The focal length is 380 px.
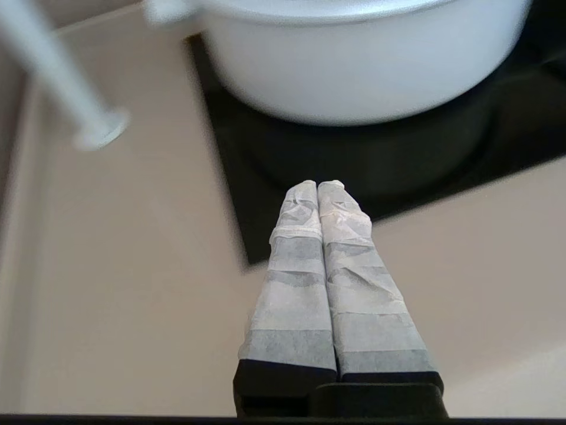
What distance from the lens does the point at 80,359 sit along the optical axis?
28.4 cm

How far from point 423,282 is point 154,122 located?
0.315m

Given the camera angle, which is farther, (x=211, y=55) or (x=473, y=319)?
(x=211, y=55)

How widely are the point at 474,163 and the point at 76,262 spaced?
34.6 cm

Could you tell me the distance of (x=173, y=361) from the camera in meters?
0.271

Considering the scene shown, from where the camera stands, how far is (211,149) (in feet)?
1.236

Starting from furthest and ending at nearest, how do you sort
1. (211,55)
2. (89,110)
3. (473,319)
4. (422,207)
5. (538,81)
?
1. (211,55)
2. (89,110)
3. (538,81)
4. (422,207)
5. (473,319)

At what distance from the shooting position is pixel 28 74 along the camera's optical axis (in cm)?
51.4

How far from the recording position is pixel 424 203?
0.303 meters

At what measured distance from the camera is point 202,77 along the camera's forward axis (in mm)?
441

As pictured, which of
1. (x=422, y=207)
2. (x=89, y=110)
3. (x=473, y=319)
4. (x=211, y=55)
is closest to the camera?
(x=473, y=319)

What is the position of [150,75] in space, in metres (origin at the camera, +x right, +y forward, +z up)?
(-0.160, 0.466, 0.165)

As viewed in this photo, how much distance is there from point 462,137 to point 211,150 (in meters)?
0.229

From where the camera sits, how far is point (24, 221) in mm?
359

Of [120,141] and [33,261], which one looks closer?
[33,261]

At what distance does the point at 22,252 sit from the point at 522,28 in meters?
0.523

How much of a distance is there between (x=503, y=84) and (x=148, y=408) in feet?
1.294

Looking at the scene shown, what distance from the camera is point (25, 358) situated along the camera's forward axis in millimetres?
291

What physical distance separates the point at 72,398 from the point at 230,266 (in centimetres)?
14.3

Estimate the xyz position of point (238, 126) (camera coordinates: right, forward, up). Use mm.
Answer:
(-44, 386, 86)

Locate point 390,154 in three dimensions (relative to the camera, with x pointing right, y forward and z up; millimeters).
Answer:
(92, 333, 50)

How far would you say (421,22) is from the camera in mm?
266
